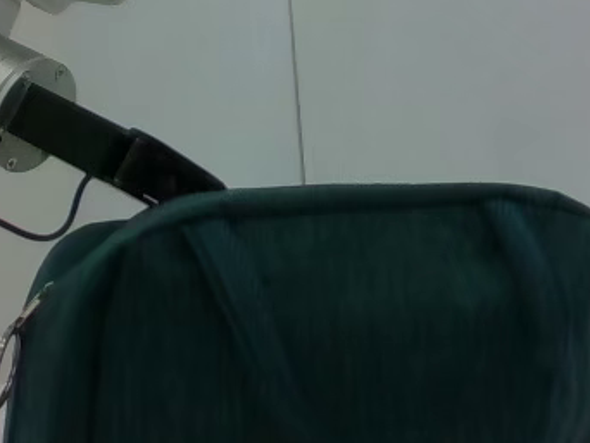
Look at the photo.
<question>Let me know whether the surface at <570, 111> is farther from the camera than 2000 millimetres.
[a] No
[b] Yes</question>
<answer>a</answer>
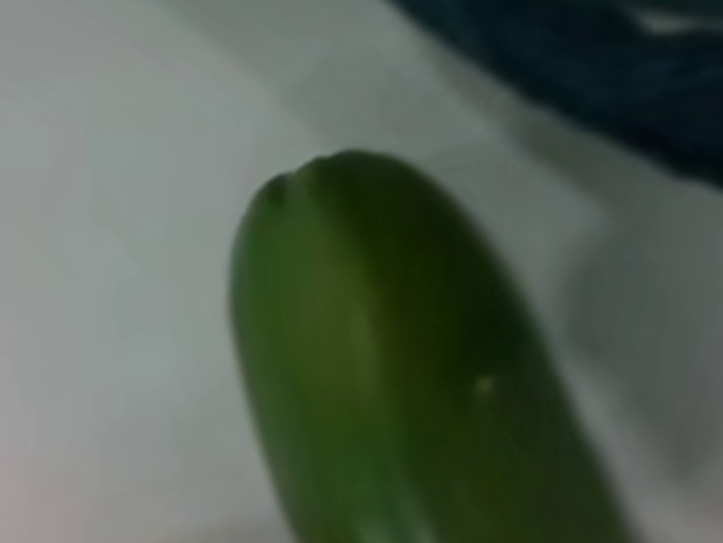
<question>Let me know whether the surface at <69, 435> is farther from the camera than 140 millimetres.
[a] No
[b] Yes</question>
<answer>b</answer>
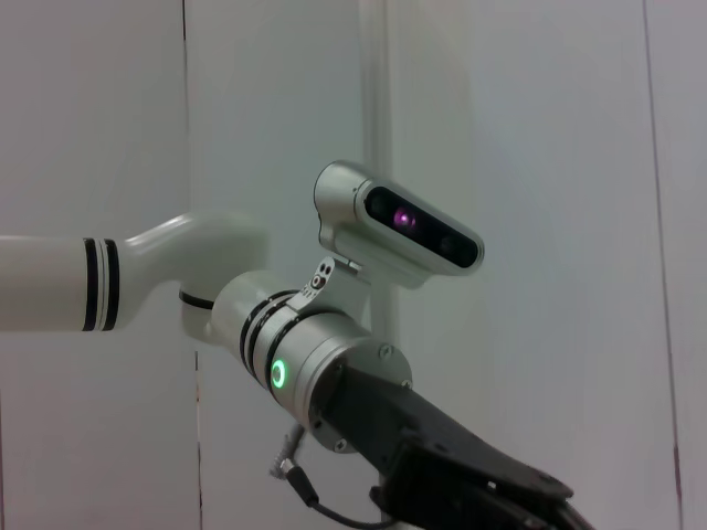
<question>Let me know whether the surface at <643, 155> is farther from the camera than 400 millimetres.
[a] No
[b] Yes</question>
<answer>b</answer>
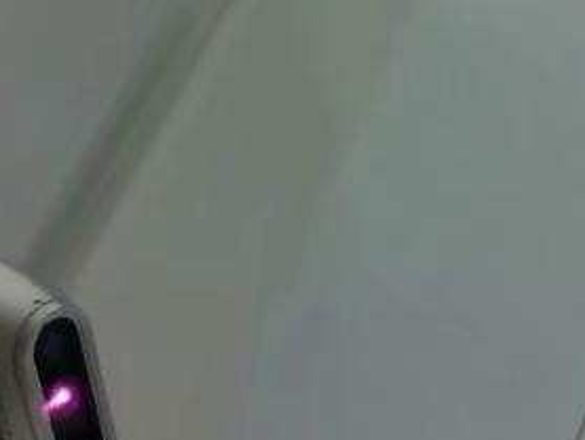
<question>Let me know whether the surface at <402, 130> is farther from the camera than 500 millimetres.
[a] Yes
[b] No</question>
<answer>a</answer>
